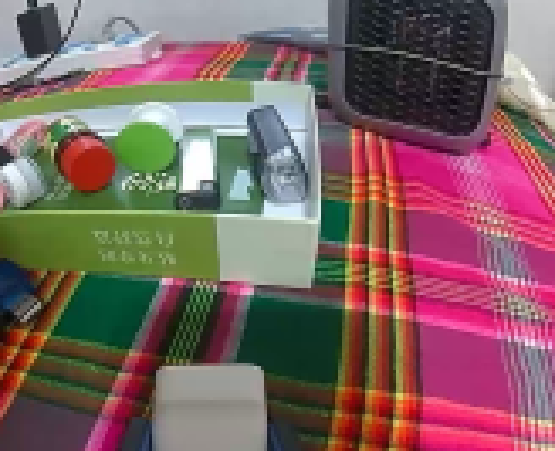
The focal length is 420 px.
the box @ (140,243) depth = 15.9 cm
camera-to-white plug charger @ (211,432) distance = 9.9 cm
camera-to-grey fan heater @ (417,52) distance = 24.0 cm
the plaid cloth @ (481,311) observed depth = 16.5 cm
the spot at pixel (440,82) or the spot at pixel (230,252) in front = the spot at pixel (230,252)
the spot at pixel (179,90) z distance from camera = 26.5 cm
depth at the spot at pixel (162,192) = 21.9 cm
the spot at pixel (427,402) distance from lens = 13.0 cm
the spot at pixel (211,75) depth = 39.0 cm
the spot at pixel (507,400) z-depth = 13.1 cm
